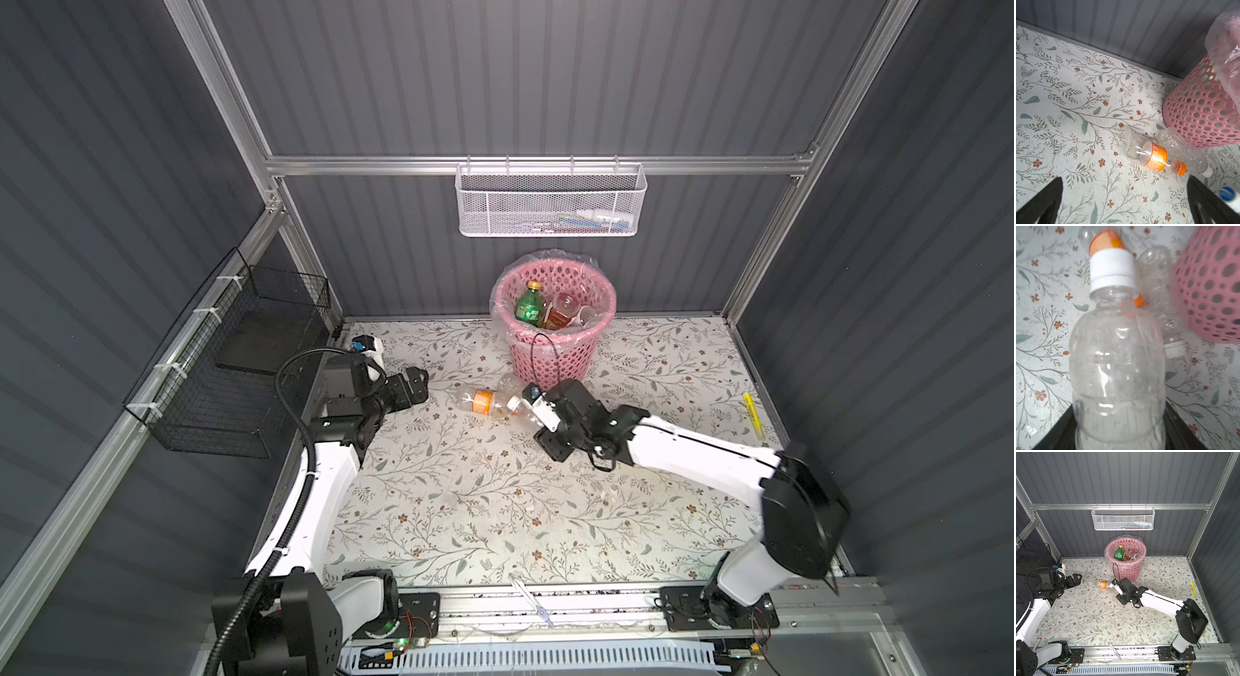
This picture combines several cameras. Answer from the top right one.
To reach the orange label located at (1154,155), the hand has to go right.
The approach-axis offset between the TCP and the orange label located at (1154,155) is 15.0 centimetres.
